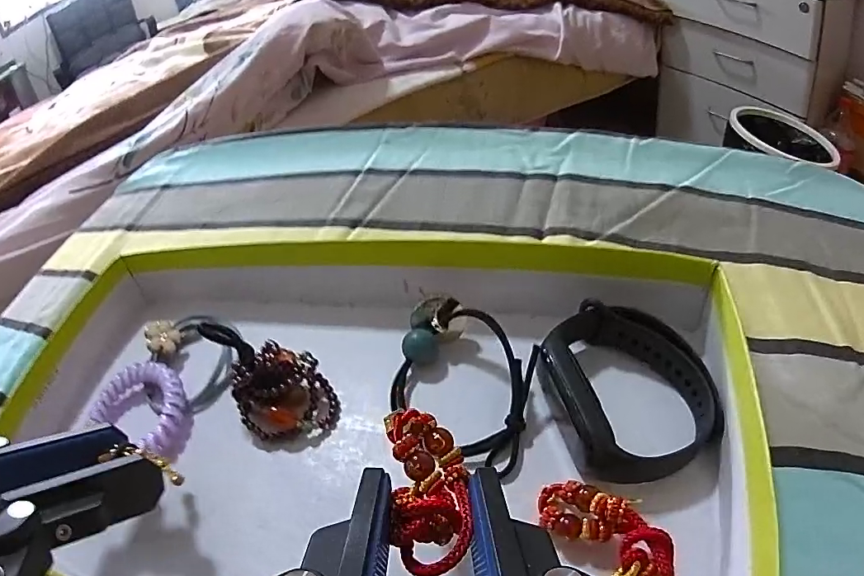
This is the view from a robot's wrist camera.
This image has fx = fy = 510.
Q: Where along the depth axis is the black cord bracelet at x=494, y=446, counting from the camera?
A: 15.8 cm
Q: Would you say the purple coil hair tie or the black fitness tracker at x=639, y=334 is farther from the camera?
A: the purple coil hair tie
